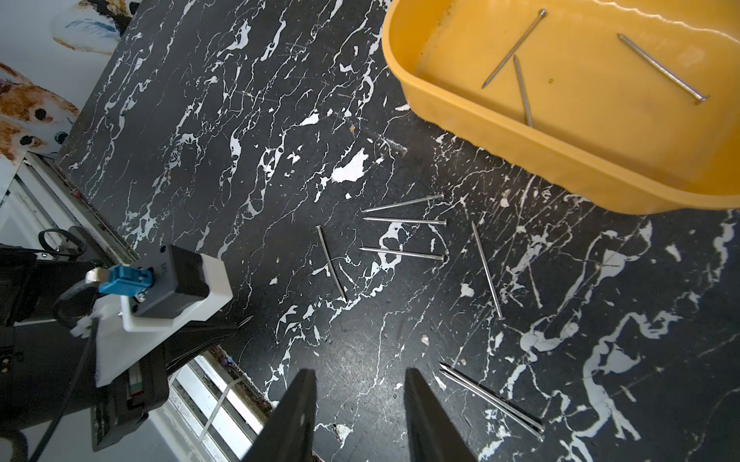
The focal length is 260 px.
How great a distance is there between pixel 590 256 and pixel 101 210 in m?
0.564

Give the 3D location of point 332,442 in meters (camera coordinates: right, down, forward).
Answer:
(-0.023, 0.171, 0.227)

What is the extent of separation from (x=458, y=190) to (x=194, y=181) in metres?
0.305

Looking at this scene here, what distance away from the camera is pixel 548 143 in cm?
15.1

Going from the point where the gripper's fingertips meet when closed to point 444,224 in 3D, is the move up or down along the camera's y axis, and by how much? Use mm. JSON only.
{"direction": "up", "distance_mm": 58}

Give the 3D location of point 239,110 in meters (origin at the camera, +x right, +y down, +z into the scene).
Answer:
(-0.146, -0.141, 0.317)

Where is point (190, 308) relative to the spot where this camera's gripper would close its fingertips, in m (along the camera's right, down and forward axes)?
(-0.112, -0.004, 0.077)

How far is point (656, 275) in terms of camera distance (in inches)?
7.08

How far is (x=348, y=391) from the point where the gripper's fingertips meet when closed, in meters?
0.156

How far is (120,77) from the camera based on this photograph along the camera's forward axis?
0.397 metres

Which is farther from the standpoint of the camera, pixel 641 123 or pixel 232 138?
pixel 232 138

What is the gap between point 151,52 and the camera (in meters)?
0.385

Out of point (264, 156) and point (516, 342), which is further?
point (264, 156)

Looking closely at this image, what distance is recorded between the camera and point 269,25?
32.3 cm

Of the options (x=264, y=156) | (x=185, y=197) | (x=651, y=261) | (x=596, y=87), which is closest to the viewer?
(x=651, y=261)

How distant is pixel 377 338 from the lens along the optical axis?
0.228 m

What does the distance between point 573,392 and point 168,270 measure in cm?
28.2

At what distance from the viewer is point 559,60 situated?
0.215 metres

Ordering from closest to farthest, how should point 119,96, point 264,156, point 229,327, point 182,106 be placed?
1. point 229,327
2. point 264,156
3. point 182,106
4. point 119,96

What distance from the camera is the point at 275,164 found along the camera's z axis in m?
0.289

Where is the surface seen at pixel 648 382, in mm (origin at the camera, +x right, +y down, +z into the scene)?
(194, 93, 173)

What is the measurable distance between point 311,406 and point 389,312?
14.9 centimetres

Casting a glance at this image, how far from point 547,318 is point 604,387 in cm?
5.1

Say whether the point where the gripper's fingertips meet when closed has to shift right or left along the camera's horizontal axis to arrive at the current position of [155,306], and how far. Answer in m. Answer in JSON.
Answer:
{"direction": "left", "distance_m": 0.121}

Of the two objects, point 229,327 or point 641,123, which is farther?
point 229,327

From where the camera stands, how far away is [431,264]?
224mm

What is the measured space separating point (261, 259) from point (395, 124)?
18.9 centimetres
